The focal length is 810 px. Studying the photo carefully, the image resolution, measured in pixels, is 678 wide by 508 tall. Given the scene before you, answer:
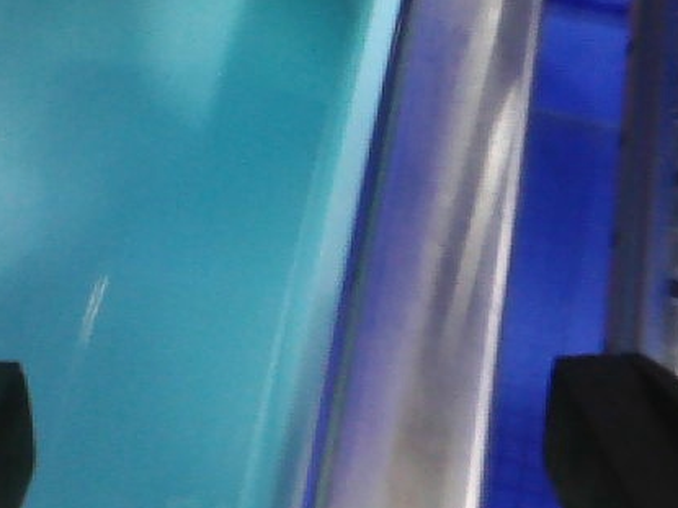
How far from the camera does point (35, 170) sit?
223 millimetres

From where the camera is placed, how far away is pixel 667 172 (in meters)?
0.27

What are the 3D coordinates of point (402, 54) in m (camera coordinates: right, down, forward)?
(0.019, -0.059, 0.237)

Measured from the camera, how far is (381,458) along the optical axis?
21.9 cm

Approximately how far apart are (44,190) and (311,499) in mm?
111

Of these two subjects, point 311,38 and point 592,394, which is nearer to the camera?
point 592,394

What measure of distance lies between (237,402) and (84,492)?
0.151ft

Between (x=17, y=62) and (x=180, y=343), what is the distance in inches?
3.76

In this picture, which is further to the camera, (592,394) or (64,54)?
(64,54)

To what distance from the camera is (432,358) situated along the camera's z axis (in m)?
0.23

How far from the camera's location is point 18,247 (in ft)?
0.72

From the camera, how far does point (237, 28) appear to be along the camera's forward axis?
0.781ft

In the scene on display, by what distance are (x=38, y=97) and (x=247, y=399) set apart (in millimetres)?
106

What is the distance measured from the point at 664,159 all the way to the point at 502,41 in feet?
0.23

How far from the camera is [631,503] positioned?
0.307 feet

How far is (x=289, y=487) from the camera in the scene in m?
0.17

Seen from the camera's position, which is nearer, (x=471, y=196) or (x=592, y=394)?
(x=592, y=394)

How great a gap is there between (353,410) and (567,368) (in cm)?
11.2

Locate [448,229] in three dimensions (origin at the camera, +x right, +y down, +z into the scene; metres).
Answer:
(0.031, -0.007, 0.234)

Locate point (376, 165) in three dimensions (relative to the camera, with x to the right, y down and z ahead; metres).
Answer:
(0.011, -0.025, 0.231)

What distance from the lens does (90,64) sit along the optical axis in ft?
0.76
